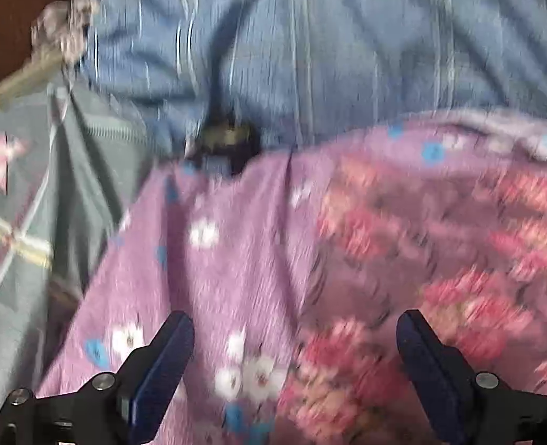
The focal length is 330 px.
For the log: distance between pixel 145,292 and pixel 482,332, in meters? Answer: 0.189 m or so.
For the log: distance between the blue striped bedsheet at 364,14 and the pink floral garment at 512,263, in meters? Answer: 0.257 m or so.
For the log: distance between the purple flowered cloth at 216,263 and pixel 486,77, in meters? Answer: 0.300 m or so.
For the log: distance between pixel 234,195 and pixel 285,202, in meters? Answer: 0.045 m or so.
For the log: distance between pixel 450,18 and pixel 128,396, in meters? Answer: 0.355 m or so.
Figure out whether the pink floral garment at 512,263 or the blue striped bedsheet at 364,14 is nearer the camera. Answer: The nearer one is the pink floral garment.
